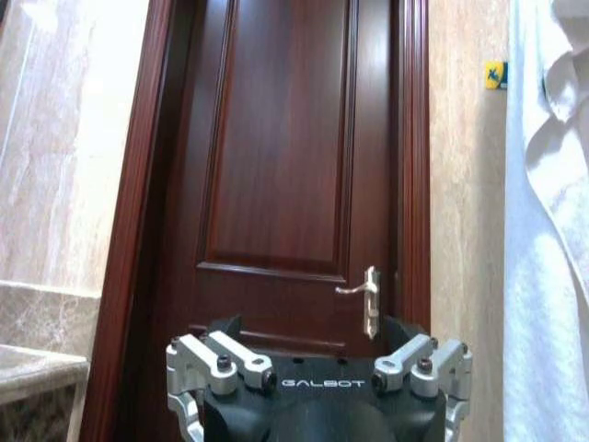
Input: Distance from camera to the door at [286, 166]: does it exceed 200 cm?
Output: no
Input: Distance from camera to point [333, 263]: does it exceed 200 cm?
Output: no
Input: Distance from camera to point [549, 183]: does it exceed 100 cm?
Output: no
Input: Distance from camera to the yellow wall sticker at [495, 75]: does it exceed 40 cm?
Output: yes
